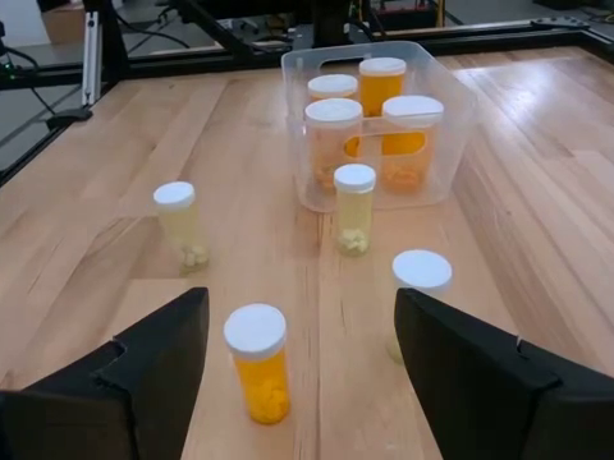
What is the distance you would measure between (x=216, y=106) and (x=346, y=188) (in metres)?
0.33

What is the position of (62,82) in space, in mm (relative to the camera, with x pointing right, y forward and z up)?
(-415, 663, 250)

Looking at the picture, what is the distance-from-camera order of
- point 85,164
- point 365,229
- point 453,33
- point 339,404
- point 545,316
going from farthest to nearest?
point 453,33
point 85,164
point 365,229
point 545,316
point 339,404

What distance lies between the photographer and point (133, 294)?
0.26 meters

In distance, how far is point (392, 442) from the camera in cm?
18.6

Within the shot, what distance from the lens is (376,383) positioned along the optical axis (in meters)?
0.21

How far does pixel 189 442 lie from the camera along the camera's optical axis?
0.18m

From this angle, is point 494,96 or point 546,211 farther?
point 494,96

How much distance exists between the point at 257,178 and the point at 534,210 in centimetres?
22.3

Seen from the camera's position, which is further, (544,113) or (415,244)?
(544,113)

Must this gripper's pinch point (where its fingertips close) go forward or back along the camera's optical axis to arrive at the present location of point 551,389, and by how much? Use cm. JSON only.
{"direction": "back", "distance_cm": 4.8}

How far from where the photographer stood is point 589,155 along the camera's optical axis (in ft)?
1.29

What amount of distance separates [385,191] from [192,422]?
22.1 cm

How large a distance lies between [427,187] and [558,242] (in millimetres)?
95

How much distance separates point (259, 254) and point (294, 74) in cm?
24.5

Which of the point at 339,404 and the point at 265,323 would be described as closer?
the point at 265,323

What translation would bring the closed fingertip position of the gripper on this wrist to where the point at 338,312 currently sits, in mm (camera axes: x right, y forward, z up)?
(18, 138, -30)

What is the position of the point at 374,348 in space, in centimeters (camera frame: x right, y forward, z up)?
(3.6, 22.8, -6.4)

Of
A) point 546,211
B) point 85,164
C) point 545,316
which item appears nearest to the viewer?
point 545,316

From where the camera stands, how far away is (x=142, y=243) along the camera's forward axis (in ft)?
0.98

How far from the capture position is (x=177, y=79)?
634 millimetres

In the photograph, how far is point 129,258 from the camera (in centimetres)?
28.7

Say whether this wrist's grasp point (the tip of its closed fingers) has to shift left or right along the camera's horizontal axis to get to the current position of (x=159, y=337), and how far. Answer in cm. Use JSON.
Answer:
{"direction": "left", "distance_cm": 2.7}

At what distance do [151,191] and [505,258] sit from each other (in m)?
0.28

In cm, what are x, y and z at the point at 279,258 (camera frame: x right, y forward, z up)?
(-2.0, 28.7, -2.0)

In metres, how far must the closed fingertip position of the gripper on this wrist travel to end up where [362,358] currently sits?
0.13

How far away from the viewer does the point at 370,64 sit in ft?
1.33
